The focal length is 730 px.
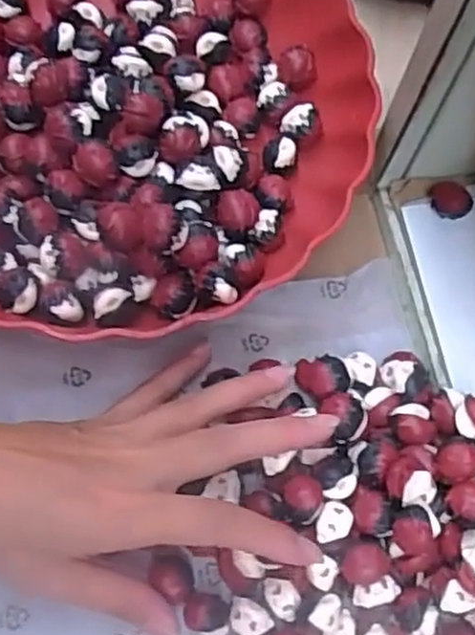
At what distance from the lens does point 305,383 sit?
12.50 inches

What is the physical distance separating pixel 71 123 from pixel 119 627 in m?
0.21

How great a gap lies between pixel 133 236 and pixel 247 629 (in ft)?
0.55

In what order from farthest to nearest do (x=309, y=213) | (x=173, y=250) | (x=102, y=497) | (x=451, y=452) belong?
(x=309, y=213) → (x=173, y=250) → (x=451, y=452) → (x=102, y=497)

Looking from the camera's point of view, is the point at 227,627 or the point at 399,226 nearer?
the point at 227,627

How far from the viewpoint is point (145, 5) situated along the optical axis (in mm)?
389

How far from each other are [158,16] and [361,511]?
27.2 cm

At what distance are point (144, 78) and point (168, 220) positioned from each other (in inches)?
3.70

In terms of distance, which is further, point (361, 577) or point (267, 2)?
point (267, 2)

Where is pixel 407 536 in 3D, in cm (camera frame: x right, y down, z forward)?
(6.5, 8.4, 27.4)

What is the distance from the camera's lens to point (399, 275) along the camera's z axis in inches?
14.12

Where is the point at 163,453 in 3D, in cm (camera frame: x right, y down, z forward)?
(-2.9, 5.3, 27.9)

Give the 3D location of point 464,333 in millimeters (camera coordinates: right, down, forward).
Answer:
(111, 8, 358)

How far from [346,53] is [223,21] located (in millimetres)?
74

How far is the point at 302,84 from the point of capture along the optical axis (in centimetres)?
38.3

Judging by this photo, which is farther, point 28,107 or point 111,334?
point 28,107

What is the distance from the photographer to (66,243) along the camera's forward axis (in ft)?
1.04

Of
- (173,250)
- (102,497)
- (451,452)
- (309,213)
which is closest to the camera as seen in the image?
(102,497)

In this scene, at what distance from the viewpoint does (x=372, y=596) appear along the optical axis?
280mm

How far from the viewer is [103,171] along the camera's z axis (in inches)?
12.63

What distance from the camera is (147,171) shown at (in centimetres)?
33.9

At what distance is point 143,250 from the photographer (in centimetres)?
31.6

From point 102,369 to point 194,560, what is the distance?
0.10m
